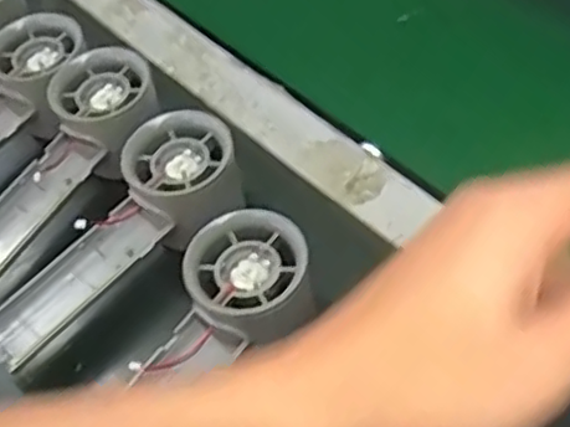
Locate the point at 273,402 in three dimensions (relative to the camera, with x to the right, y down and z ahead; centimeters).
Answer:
(-0.3, 5.5, 22.5)

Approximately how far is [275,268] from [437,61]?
0.585m

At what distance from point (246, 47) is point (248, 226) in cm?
47.8

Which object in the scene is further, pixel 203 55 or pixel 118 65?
pixel 203 55

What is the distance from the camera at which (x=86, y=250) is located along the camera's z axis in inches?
15.83

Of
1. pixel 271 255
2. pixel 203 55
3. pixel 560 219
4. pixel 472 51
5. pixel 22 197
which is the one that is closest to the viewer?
pixel 560 219

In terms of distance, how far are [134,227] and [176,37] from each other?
0.181 metres

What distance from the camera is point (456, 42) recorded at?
2.854 ft

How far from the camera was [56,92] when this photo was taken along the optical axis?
1.463 feet

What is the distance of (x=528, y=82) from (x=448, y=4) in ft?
0.476

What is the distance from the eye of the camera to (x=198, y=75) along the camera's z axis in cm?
51.2

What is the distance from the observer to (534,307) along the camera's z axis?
21.6 centimetres

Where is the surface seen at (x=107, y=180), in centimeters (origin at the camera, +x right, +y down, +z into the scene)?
(-10.1, -1.9, 44.2)

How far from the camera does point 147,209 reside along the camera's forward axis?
1.331 feet

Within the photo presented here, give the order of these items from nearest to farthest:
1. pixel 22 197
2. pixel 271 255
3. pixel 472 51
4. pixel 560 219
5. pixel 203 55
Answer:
pixel 560 219
pixel 271 255
pixel 22 197
pixel 203 55
pixel 472 51

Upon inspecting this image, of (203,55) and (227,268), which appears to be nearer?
(227,268)

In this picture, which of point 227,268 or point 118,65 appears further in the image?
point 118,65

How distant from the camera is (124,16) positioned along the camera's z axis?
1.841 ft

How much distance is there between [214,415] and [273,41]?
2.099ft

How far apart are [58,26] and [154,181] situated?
0.431 ft

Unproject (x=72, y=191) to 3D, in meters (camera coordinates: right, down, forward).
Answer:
(-0.117, -0.012, 0.432)

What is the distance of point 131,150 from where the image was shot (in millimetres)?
410

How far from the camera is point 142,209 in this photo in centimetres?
41.0
